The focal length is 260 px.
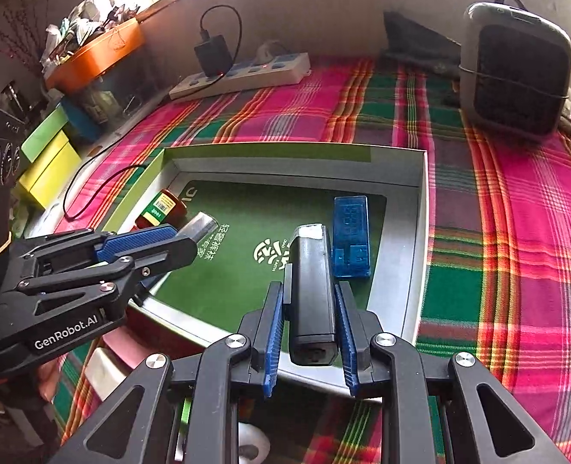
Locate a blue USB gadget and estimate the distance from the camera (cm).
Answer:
(351,243), 14.7 cm

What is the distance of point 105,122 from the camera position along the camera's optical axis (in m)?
0.467

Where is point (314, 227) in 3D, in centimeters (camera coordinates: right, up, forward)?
(1.4, 0.2, 13.0)

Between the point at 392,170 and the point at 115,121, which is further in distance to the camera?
the point at 115,121

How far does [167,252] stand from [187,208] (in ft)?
0.304

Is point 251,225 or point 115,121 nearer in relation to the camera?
point 251,225

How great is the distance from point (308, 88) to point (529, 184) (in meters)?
0.284

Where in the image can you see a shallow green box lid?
(419, 210)

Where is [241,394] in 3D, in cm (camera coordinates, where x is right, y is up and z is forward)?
(-1.4, -4.8, 6.7)

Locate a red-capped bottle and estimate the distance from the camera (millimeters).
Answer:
[158, 208], 192 millimeters

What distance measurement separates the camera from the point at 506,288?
116mm

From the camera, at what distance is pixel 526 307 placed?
0.345ft

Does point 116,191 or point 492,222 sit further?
point 116,191

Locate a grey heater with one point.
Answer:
(514, 73)

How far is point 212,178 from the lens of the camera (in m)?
0.241

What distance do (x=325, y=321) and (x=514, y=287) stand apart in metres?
0.127

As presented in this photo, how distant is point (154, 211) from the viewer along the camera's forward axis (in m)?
0.190

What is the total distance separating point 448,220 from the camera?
0.510ft

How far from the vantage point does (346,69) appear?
0.331m

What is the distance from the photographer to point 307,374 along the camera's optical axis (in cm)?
12.7

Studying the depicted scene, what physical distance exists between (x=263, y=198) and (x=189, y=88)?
1.052 ft
